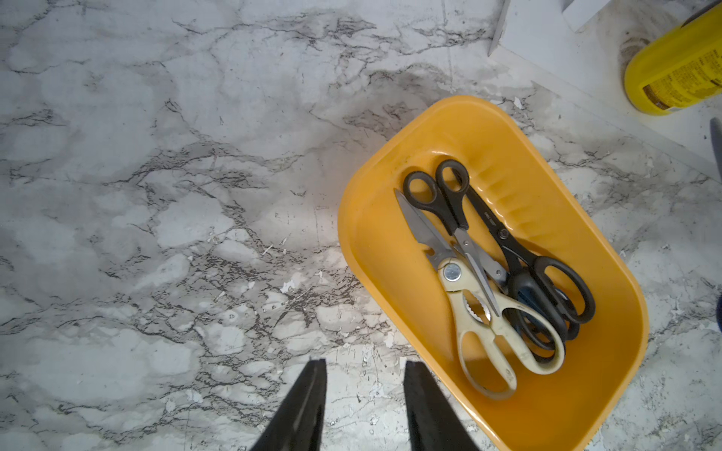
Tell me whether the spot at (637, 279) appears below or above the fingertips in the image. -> above
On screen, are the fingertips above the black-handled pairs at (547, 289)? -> no
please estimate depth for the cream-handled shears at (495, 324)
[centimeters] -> 21.4
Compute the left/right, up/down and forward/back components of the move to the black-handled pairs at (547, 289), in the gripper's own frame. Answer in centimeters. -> right: 15.5, down: 5.1, forward: 10.7
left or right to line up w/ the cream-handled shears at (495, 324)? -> right
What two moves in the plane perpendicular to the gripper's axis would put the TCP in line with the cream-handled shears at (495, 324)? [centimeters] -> right: 11.1, down: 7.5
